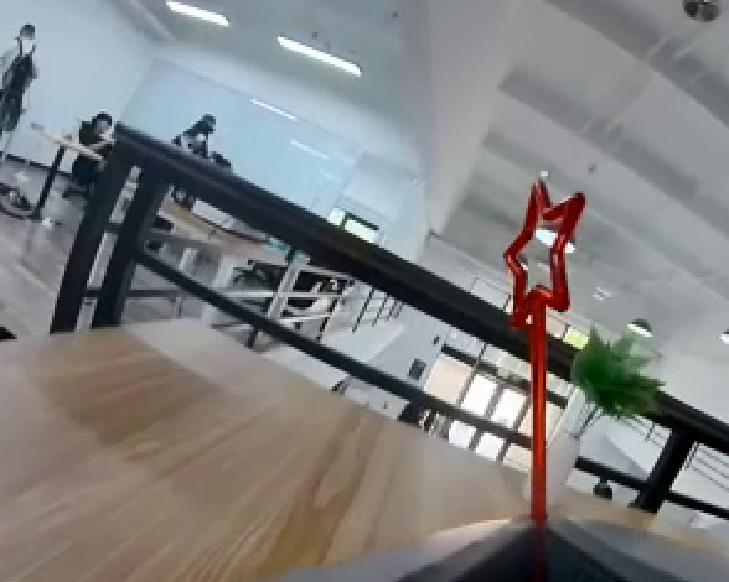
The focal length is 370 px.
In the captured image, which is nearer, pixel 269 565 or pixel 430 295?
pixel 269 565

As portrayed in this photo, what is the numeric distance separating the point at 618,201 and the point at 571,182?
2.593 feet

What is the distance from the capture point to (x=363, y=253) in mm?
658

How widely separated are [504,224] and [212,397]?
6.898 metres

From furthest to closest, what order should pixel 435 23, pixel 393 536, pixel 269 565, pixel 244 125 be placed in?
pixel 244 125
pixel 435 23
pixel 393 536
pixel 269 565

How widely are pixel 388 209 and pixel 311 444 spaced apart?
17.482 feet

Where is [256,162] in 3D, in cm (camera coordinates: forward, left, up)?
(553.3, 156.2, 177.5)

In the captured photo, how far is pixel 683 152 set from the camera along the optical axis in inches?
115.67

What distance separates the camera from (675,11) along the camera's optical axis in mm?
1775

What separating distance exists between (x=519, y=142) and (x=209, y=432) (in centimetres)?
559.6

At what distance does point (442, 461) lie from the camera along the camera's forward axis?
54.4 centimetres

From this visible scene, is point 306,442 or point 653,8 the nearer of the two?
point 306,442

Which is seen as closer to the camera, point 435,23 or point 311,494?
point 311,494

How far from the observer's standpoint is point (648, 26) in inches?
82.00

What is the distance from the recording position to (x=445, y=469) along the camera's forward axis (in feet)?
1.714

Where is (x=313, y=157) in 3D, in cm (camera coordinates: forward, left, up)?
(552.9, 77.5, 186.9)

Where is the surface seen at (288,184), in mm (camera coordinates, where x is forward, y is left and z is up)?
(5457, 1072, 1447)

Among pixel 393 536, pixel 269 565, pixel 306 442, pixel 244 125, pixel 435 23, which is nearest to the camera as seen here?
pixel 269 565

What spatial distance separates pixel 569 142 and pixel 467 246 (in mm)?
3085

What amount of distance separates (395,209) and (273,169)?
70.06 inches

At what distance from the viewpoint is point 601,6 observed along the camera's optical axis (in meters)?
2.276

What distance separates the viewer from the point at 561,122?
3.782m

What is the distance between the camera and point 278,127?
5.670 m
